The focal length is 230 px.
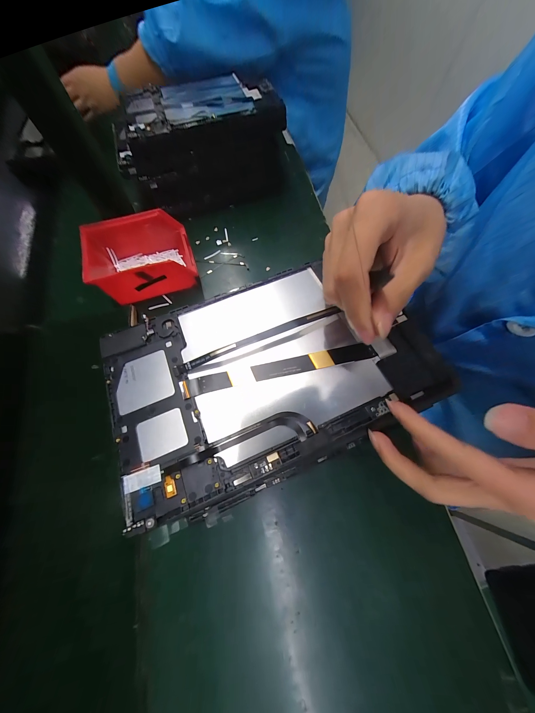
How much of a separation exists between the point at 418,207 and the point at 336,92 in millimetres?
710

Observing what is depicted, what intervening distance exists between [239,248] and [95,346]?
1.055 ft

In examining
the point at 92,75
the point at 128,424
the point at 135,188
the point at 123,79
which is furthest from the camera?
the point at 123,79

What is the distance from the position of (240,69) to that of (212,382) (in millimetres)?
606

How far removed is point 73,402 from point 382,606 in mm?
504

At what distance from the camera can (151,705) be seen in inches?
8.51

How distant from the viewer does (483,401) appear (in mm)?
253

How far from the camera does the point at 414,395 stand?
16.6cm

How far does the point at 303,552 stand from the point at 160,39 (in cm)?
85.6

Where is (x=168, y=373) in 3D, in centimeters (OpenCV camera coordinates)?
(-7.7, 1.3, 17.9)

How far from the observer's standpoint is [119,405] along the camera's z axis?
0.170 meters

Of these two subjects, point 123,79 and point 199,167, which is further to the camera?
point 123,79

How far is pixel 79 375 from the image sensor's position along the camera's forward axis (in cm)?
40.5

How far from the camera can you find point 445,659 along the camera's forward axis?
0.238m

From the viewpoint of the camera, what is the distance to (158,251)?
40.4 cm

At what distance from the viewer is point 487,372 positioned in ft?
0.778

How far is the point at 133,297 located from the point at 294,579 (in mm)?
430

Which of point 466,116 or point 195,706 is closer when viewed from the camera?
point 195,706

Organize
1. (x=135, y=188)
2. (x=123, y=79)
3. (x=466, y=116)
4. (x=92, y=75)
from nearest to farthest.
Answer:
(x=466, y=116)
(x=135, y=188)
(x=92, y=75)
(x=123, y=79)

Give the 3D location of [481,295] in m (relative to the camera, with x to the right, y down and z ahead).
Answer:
(0.207, -0.059, 0.222)

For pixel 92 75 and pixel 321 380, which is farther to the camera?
pixel 92 75

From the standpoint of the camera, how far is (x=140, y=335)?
190 mm

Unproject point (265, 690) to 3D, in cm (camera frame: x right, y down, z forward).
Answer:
(-0.2, 32.0, 22.0)
